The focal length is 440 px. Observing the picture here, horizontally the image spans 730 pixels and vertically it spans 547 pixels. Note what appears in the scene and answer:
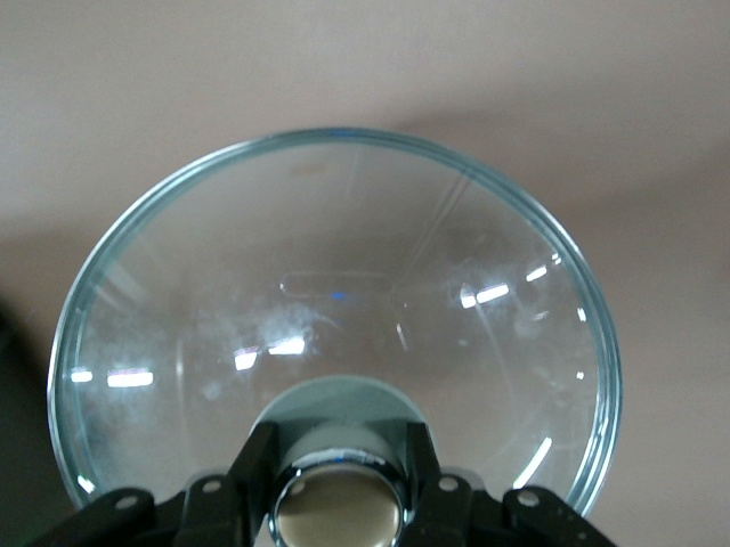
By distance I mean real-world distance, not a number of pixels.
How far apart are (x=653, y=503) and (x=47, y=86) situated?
77.3 centimetres

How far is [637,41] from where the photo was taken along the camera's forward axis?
0.317 metres

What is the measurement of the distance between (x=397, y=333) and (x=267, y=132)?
0.220 metres

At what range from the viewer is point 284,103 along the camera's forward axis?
0.355 m

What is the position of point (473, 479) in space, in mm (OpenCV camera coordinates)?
(66, 127, 278)

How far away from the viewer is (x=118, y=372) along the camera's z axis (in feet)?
0.622

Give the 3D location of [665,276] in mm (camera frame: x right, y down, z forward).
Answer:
(273, -2, 404)

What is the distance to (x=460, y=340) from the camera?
23.7 cm

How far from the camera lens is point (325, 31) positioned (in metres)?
0.328

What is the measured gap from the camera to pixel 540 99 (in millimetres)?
340

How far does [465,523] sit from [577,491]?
0.365ft

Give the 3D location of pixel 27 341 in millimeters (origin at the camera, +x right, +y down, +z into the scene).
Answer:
(-371, 68, 477)

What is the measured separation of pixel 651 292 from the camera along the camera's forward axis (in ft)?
1.352

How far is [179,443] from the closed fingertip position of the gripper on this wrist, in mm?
83

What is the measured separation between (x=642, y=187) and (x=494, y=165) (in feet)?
0.413

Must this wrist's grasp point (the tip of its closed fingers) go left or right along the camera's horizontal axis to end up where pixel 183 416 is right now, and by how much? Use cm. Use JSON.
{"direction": "left", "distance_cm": 7.4}

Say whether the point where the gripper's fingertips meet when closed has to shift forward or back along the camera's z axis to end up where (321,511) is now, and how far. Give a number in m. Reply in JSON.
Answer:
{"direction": "back", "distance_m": 0.036}

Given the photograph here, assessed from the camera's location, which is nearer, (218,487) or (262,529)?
(218,487)

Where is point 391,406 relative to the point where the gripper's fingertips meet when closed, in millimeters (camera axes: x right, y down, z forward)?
(18, -20, -18)

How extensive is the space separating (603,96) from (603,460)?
0.277 m

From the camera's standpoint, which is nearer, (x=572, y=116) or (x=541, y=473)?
(x=541, y=473)

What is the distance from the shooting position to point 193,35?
336 millimetres

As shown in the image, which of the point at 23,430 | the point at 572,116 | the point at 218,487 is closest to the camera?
the point at 218,487

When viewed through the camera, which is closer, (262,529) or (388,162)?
(262,529)

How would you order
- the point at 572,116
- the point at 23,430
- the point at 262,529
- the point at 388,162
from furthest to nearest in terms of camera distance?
the point at 23,430 → the point at 572,116 → the point at 388,162 → the point at 262,529

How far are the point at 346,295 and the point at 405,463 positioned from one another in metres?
0.102

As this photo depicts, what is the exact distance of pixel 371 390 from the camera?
14.9 centimetres
